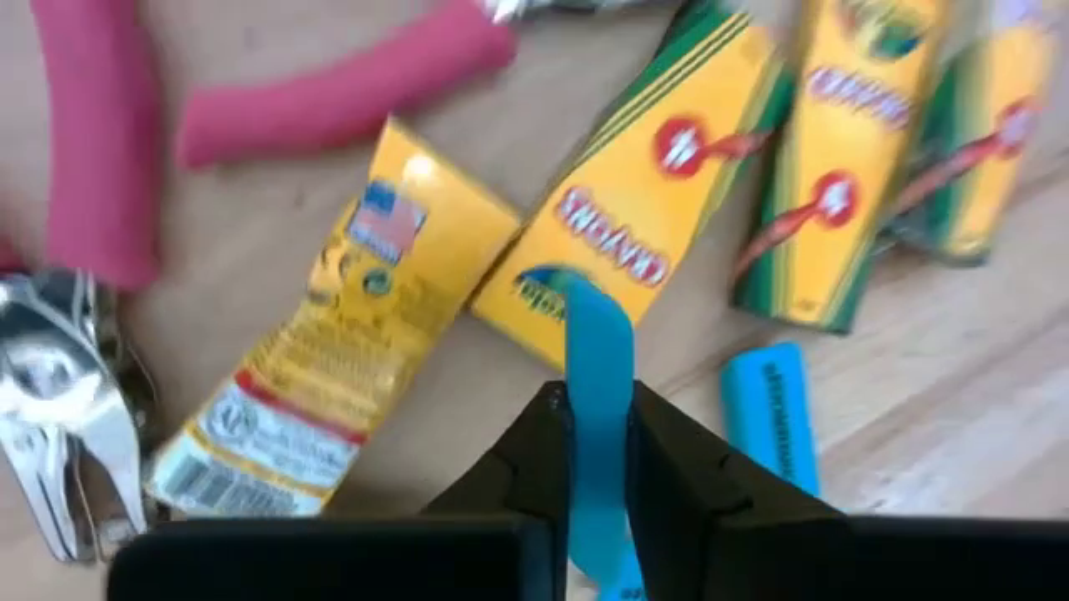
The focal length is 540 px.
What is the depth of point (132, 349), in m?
0.131
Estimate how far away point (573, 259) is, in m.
0.137
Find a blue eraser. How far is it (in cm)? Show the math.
Position in the image: (762, 376)
Edge pixels: (728, 429), (809, 418)
Size in the image = sqrt((809 - 728)^2 + (429 - 418)^2) = 82 px
True size: about 2.4 cm
Distance = focal length * true size / size in the image = 540 * 2.4 / 82 = 15.8 cm
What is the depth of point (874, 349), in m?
0.170
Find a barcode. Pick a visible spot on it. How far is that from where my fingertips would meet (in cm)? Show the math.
Where the fingertips would meet: pixel (589, 400), depth: about 11.0 cm
Barcode: pixel (209, 486), depth: about 12.8 cm
Forward = object depth - fingertip depth = 12.8 - 11.0 = 1.8 cm
Right of the fingertips: about -8.9 cm
Down from the fingertips: about 2.4 cm
Straight-line distance = sqrt(forward^2 + right^2 + down^2) = sqrt(1.8^2 + (-8.9)^2 + 2.4^2) = 9.4 cm
